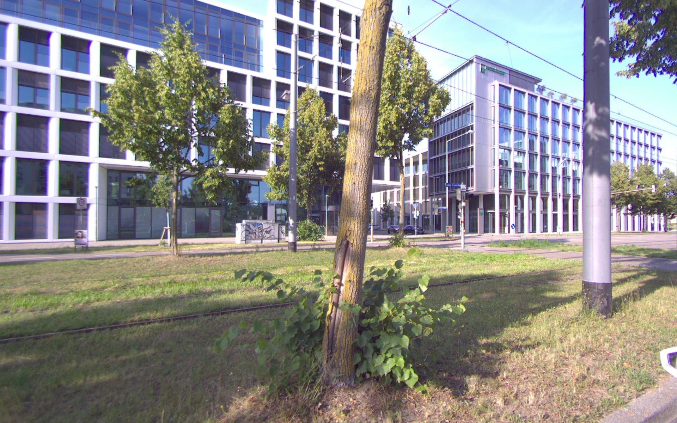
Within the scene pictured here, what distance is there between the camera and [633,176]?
183 ft

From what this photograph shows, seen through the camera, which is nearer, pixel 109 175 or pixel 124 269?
pixel 124 269

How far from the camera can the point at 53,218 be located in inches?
1130

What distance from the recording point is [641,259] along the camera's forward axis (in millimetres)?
11744

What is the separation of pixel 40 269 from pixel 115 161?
25.4m

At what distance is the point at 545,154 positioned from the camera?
66501 millimetres

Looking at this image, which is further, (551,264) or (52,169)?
(52,169)

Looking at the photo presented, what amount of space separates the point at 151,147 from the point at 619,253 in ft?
60.0

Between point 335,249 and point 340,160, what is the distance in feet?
2.18

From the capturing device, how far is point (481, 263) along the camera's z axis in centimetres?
1042

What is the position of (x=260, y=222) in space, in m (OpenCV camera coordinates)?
(-5.65, 0.58, 24.46)

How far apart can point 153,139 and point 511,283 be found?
11.9 meters

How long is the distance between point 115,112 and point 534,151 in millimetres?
69229

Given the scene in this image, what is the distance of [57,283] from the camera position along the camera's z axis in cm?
752

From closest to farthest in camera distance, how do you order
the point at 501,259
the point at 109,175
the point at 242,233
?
1. the point at 501,259
2. the point at 242,233
3. the point at 109,175

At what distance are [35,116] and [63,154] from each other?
347 centimetres

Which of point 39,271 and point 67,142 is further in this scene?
point 67,142

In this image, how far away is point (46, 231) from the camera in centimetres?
2833

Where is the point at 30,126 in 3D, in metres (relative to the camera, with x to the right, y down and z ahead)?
(-25.21, -6.88, 28.21)

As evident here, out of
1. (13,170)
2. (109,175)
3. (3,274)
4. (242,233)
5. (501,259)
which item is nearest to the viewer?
(3,274)

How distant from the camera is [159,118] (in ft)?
35.0

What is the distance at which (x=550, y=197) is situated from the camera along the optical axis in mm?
72947

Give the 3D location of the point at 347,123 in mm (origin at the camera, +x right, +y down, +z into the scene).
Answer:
(53, -706, 2800)
